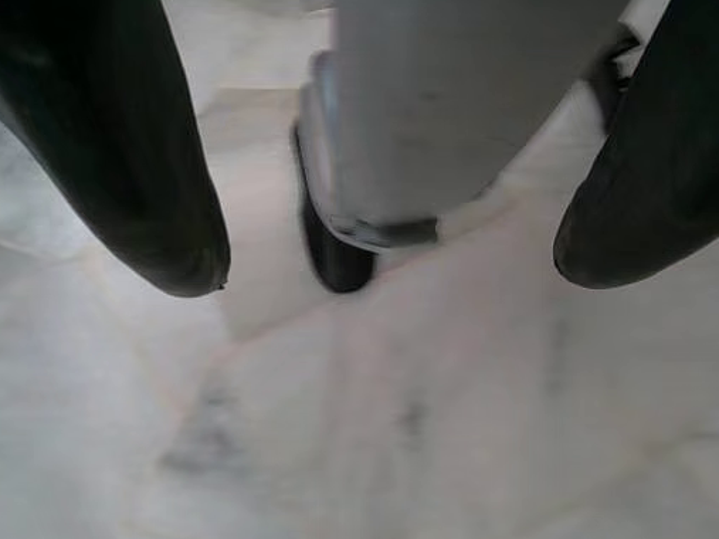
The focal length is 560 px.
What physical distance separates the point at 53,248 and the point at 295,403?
0.292 m

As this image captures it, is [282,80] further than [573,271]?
Yes

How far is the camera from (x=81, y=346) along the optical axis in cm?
58.6

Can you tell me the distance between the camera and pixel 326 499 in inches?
22.70

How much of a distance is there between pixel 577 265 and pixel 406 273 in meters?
0.507

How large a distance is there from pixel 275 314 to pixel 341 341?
7.4cm

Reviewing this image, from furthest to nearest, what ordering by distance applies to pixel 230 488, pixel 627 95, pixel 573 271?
1. pixel 230 488
2. pixel 573 271
3. pixel 627 95

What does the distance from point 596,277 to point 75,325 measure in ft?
1.937

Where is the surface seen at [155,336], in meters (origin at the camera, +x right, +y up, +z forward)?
(-0.210, -0.070, 0.592)

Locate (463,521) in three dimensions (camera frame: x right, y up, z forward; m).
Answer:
(0.108, -0.264, 0.574)

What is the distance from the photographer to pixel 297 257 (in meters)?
0.606

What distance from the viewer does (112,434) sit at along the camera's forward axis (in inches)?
22.90

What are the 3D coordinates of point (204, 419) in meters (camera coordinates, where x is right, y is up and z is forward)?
(-0.160, -0.156, 0.587)

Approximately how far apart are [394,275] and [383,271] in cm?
1.3

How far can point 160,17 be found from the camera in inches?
3.45

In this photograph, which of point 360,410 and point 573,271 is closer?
point 573,271

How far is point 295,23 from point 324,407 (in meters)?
0.415

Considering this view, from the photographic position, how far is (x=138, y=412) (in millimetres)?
585

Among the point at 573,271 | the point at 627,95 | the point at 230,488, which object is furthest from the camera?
the point at 230,488

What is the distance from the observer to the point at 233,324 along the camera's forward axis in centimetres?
59.8

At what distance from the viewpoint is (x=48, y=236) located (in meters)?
0.593

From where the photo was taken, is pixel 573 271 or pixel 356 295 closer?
pixel 573 271

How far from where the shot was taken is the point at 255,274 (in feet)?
1.975
